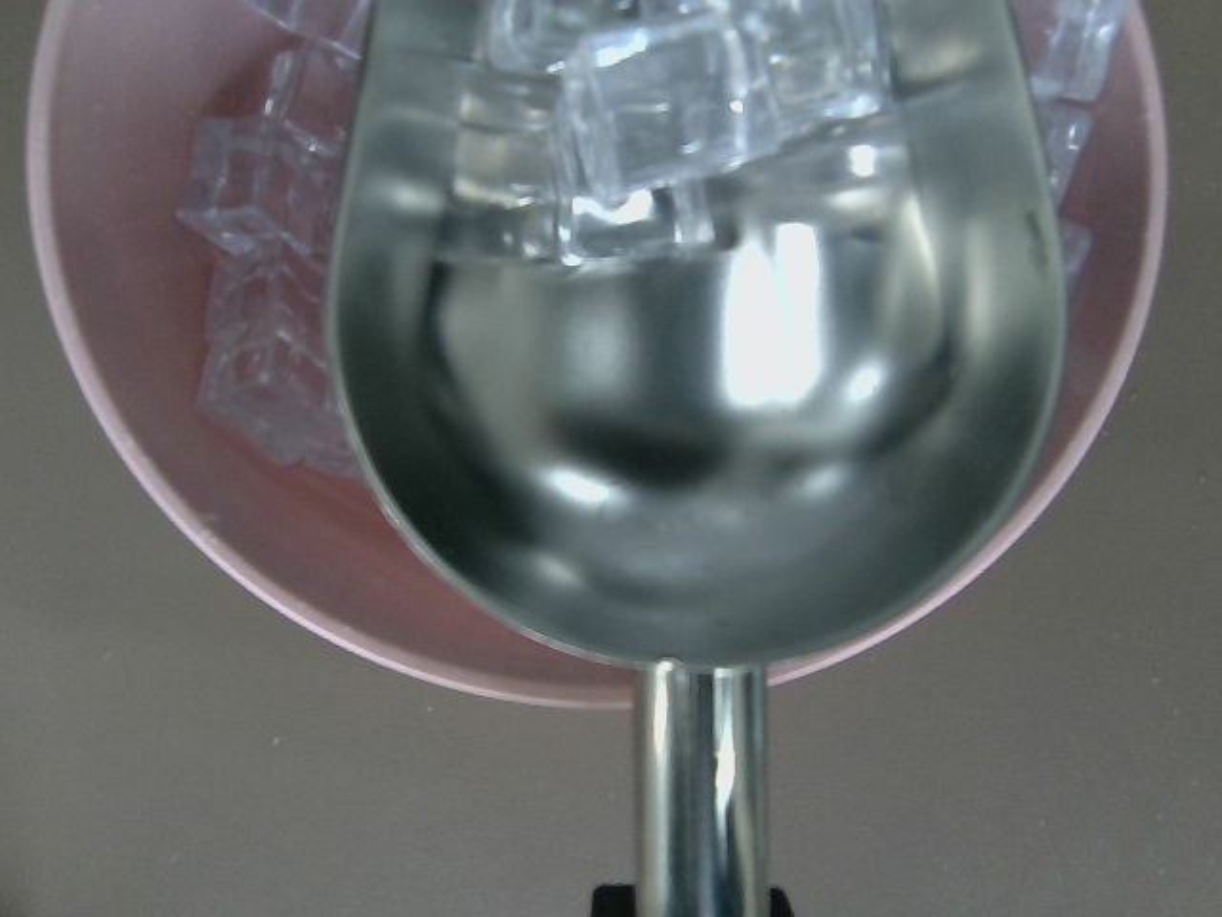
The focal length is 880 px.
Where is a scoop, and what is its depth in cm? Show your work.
Pixel: (697, 467)
Endpoints: (361, 458), (1035, 458)
Size in the image = 1035 - 361 = 674 px
True size ≈ 8.7 cm
Depth = focal length * true size / size in the image = 880 * 8.7 / 674 = 11.4 cm
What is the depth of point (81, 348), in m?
0.166
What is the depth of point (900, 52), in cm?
12.7
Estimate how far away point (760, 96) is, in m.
0.136
